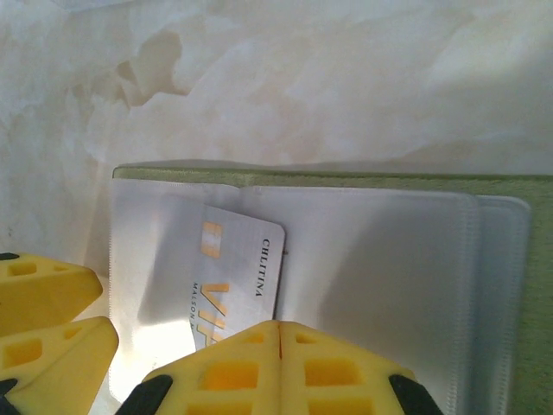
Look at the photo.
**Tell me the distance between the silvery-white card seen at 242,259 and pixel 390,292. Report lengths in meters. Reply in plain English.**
The direct distance between the silvery-white card seen at 242,259 and pixel 390,292 works out to 0.047 m.

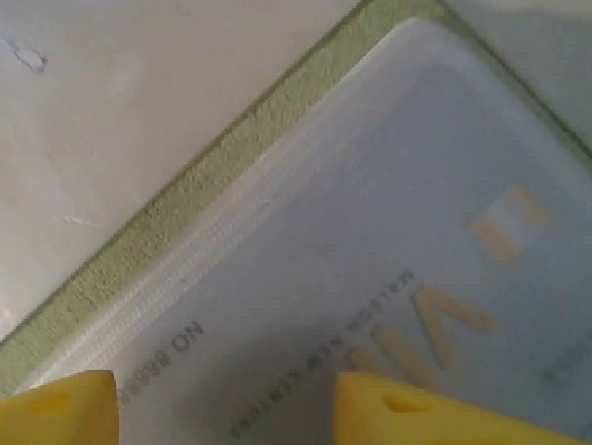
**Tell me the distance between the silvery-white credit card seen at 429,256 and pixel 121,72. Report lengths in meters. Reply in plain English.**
The direct distance between the silvery-white credit card seen at 429,256 and pixel 121,72 works out to 0.061 m.

